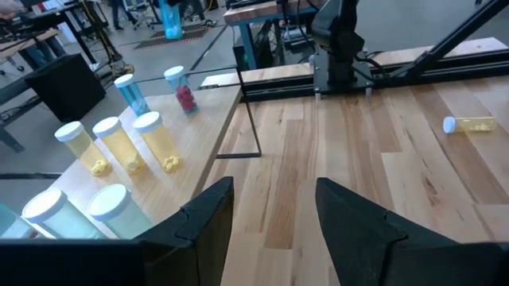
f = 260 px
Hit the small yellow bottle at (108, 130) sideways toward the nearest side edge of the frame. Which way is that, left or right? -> Left.
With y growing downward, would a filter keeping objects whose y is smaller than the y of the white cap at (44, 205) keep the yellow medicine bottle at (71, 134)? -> Yes.
